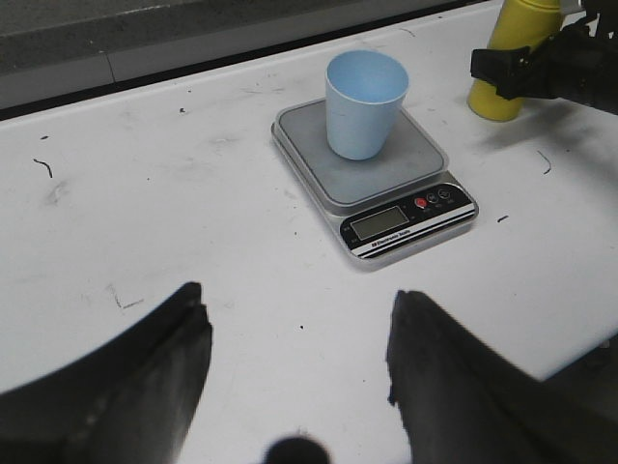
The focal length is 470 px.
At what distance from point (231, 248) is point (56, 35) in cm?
28.2

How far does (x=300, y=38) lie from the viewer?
25.48 inches

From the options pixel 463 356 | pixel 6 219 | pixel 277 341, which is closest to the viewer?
pixel 463 356

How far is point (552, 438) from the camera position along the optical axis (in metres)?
0.063

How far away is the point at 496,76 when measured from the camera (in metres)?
0.503

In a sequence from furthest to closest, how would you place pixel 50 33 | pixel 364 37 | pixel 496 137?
pixel 364 37 > pixel 496 137 > pixel 50 33

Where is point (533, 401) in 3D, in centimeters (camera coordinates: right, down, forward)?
(3.4, 2.9, 7.2)

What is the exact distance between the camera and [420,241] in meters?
0.441

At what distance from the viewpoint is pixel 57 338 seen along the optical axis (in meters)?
0.379

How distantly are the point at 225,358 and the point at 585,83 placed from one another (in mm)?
414

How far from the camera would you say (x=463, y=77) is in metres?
0.633

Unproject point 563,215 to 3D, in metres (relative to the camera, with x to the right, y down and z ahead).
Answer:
(0.263, 0.005, 0.495)

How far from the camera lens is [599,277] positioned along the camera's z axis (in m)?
0.450

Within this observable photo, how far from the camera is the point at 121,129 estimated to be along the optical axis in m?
0.529

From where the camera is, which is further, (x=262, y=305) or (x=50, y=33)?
(x=50, y=33)

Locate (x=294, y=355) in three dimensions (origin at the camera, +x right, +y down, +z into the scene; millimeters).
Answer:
(-12, 117, 384)

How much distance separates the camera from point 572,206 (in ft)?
1.652

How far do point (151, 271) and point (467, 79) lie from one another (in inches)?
18.35

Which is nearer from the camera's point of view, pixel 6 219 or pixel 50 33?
pixel 6 219

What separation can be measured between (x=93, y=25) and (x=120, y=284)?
0.272 m

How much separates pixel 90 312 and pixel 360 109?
11.12 inches

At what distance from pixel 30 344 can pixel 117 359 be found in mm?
359

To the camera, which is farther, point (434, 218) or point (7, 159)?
point (7, 159)
